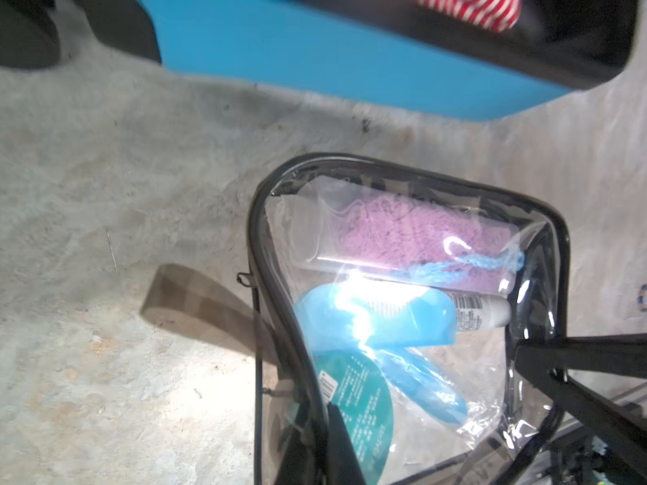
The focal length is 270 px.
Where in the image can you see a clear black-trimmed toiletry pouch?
(398, 235)

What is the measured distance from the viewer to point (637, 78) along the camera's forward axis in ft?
1.306

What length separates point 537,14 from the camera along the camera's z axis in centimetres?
22.9

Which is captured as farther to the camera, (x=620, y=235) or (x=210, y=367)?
(x=620, y=235)

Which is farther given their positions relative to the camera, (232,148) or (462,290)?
(232,148)

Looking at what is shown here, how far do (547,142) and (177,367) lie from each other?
16.84 inches

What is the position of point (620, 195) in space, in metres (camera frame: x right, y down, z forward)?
(0.411, -0.060, 0.392)

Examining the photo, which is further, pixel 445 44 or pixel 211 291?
pixel 211 291

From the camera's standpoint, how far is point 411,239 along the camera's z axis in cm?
13.7

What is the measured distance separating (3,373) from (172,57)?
18.8 centimetres

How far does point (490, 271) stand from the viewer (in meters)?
0.155

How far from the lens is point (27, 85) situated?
14.6 centimetres

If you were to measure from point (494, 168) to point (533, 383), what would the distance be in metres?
0.204

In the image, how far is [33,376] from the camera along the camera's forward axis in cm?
14.6

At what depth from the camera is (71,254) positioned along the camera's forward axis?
153mm

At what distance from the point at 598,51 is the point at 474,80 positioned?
0.311 ft

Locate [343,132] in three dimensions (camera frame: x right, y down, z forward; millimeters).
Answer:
(15, -82, 221)

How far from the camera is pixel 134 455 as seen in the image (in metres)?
0.165
